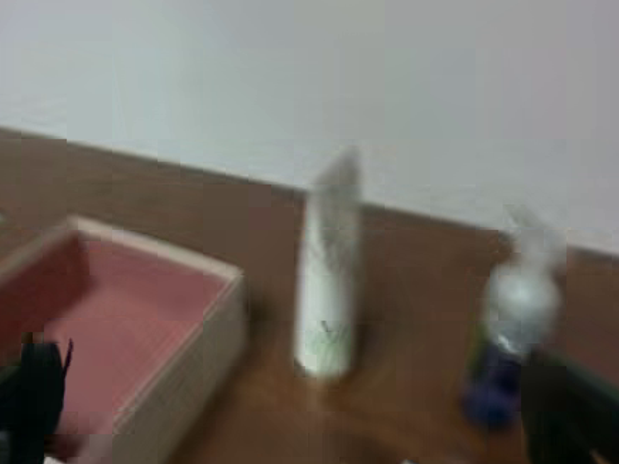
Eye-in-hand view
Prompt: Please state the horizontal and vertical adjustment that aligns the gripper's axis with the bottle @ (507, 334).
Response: 15 centimeters to the right, then 14 centimeters down.

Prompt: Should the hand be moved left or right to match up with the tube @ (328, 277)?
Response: Right.

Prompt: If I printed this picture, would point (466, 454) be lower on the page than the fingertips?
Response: Yes.

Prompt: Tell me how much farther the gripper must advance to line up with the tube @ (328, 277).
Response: 20 centimeters.

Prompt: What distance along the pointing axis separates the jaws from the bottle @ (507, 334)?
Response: 19 centimeters.

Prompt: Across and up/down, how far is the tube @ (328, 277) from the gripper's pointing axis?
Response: 3 centimeters to the right, then 10 centimeters down.

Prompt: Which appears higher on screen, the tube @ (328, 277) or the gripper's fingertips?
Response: The tube @ (328, 277).

